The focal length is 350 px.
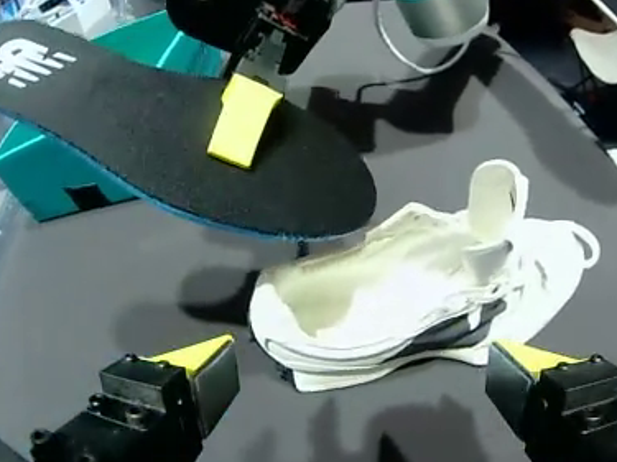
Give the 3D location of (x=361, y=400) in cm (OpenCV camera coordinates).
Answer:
(3.8, 13.9, 25.9)

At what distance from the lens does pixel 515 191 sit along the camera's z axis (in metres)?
0.154

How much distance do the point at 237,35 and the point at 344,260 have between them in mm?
173

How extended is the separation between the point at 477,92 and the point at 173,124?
49.8cm

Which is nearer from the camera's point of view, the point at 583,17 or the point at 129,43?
the point at 129,43

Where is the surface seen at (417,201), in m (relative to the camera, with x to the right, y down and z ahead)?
(0.118, -0.033, 0.368)

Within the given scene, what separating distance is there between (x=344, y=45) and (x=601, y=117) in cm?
192.2

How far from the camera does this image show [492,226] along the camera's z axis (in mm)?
201

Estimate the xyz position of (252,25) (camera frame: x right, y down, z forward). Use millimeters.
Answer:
(-40, -123, 185)

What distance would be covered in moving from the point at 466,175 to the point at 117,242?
0.440 m

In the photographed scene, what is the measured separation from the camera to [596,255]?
284 mm

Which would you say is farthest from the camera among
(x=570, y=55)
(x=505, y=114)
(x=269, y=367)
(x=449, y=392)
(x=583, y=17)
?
(x=583, y=17)

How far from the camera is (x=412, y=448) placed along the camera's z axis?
0.748 ft

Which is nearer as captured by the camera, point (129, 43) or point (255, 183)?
point (255, 183)

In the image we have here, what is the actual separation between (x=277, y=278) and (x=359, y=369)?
0.103 m

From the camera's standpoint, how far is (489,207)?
0.634 feet

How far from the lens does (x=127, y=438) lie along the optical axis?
0.052 meters

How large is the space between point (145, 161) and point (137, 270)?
0.915 ft

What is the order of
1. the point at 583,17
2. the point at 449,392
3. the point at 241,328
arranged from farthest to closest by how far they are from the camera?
the point at 583,17 → the point at 241,328 → the point at 449,392

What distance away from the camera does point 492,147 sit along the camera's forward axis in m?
0.402

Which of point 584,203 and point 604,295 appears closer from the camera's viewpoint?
point 604,295

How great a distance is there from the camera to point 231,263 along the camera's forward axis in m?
0.355

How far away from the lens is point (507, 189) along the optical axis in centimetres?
16.7
